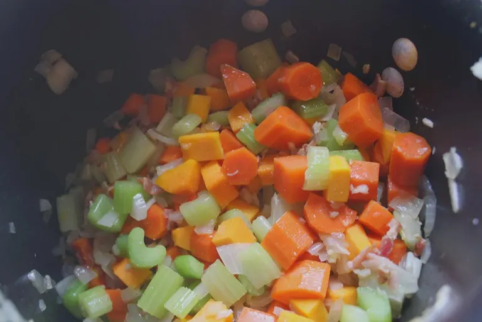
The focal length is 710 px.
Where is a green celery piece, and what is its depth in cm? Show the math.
Pixel: (160, 291)
Edges: (147, 312), (172, 270)
Apparent size = sqrt((172 - 147)**2 + (312 - 270)**2) = 49 px
True size ~ 1.7 cm
Distance = focal length * true size / apparent size = 710 * 1.7 / 49 = 24.6 cm
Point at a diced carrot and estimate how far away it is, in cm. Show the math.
Pixel: (302, 282)
Edges: (271, 295), (330, 270)
Apparent size = sqrt((330 - 271)**2 + (295 - 270)**2) = 64 px
True size ~ 2.2 cm
Distance = focal length * true size / apparent size = 710 * 2.2 / 64 = 24.4 cm
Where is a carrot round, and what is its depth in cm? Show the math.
Pixel: (362, 119)
Edges: (360, 94), (363, 146)
Apparent size = sqrt((363 - 360)**2 + (146 - 94)**2) = 52 px
True size ~ 1.9 cm
Distance = focal length * true size / apparent size = 710 * 1.9 / 52 = 25.9 cm
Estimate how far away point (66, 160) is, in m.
0.275
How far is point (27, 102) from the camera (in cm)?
25.4
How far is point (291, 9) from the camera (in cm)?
26.3
